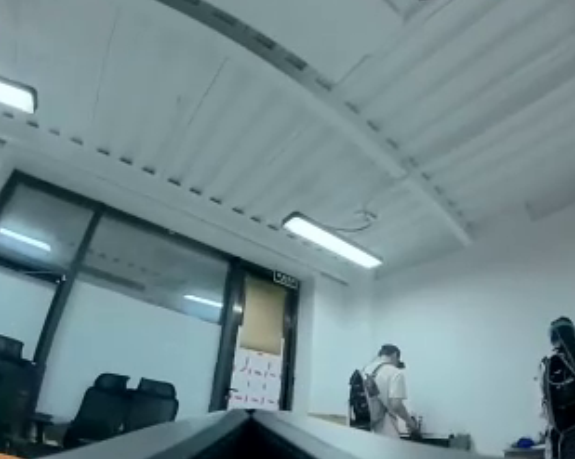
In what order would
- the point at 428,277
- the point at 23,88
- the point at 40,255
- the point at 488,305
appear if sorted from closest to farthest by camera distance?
the point at 23,88, the point at 40,255, the point at 488,305, the point at 428,277

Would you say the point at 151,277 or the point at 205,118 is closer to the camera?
the point at 205,118

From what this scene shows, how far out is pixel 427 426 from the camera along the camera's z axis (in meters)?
2.386

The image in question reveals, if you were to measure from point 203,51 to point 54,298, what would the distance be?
2.277 meters

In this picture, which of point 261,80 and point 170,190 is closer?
point 261,80

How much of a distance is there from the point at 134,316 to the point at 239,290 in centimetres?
122.9

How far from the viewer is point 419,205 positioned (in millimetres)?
2762

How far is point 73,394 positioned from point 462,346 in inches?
146.38

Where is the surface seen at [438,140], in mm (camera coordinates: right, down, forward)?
(1198, -725, 2141)

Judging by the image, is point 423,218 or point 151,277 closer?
point 151,277

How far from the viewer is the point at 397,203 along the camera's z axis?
9.114ft

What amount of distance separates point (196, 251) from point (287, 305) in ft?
4.511

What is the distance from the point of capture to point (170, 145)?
2321mm

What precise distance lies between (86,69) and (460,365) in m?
4.208

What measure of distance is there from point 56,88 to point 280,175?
2055mm

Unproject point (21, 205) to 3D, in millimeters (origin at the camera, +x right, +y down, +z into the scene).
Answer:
(-2517, -330, 2014)

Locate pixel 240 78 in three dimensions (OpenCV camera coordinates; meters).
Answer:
(-0.293, -1.042, 1.832)

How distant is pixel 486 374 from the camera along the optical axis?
7.386 feet

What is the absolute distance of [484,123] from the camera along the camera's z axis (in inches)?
74.98

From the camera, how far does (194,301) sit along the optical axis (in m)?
2.767

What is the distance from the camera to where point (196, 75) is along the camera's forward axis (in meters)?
1.795

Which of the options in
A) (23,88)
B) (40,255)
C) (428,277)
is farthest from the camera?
(428,277)

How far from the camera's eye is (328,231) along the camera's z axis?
247.0 cm
